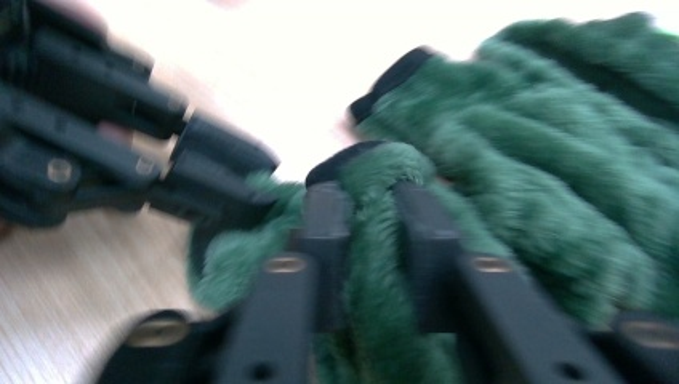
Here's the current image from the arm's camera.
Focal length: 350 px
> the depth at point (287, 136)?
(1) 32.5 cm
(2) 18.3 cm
2
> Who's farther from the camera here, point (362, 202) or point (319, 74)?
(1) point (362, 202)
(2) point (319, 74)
2
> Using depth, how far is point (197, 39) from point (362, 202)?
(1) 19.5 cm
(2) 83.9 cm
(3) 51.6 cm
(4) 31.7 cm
1
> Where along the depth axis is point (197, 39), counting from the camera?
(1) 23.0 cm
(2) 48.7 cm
1
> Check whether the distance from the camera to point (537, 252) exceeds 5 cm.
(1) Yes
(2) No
1
